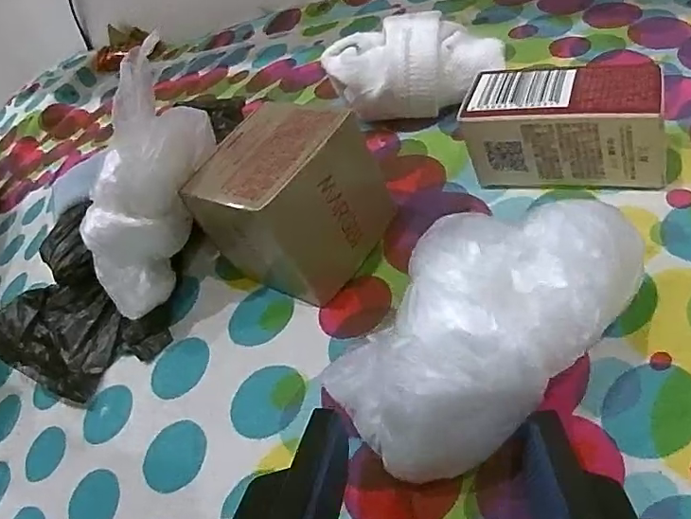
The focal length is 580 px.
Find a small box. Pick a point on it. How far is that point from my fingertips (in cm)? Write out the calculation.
Where the fingertips would meet: pixel (437, 439), depth ≈ 12.9 cm
Small box: pixel (294, 201), depth ≈ 15.4 cm
Forward = object depth - fingertip depth = 15.4 - 12.9 = 2.5 cm
Right of the fingertips ≈ -3.8 cm
Down from the fingertips ≈ -5.7 cm
Distance = sqrt(forward^2 + right^2 + down^2) = sqrt(2.5^2 + (-3.8)^2 + (-5.7)^2) = 7.3 cm
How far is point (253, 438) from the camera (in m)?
0.154
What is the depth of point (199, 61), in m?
0.365
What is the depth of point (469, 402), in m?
0.114
